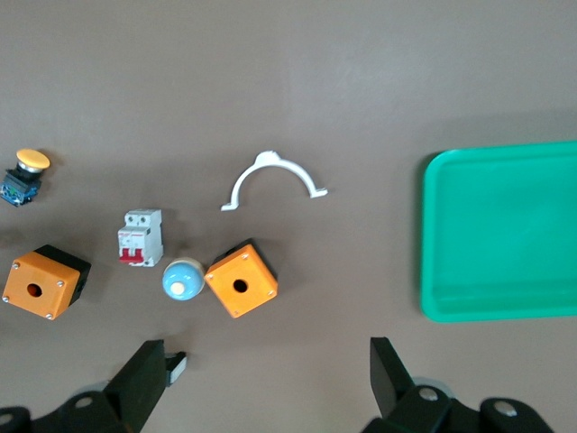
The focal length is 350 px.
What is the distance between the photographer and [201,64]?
46.8 cm

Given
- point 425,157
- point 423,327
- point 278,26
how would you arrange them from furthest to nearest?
point 423,327 > point 425,157 > point 278,26

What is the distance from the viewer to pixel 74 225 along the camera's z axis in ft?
1.750

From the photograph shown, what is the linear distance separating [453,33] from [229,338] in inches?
22.04

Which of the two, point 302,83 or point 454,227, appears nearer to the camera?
point 302,83

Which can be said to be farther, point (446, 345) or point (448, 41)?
point (446, 345)

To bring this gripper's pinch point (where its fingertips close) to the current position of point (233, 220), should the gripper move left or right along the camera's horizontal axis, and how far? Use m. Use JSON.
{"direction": "left", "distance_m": 0.076}

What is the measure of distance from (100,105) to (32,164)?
12.4 cm

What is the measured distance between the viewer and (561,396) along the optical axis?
0.601 meters

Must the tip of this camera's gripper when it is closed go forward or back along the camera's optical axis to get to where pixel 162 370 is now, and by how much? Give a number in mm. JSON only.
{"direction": "back", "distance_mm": 19}

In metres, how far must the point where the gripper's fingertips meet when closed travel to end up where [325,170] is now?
0.369

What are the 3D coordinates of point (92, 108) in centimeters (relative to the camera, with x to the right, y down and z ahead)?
(-27.9, -15.4, 48.6)

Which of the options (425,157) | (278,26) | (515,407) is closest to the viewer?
(515,407)

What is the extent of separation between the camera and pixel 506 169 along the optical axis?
0.499 m

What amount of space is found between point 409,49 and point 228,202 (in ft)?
1.071

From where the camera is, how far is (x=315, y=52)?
1.517ft

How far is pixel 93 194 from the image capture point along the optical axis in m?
0.520

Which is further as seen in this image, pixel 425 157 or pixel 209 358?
pixel 209 358

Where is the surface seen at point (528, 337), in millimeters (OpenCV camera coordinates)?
(394, 198, 572)

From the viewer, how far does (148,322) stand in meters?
0.577

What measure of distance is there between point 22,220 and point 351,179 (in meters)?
0.506

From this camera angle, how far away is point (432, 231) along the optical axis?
0.499 m

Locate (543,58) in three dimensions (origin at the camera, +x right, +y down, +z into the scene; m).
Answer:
(0.335, -0.212, 0.459)

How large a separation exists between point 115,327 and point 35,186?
0.255 meters

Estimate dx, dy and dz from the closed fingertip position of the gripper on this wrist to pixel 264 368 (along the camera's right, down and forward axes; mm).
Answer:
(-34, 199, 433)

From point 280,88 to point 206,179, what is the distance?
166 millimetres

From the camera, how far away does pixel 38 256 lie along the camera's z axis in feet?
1.661
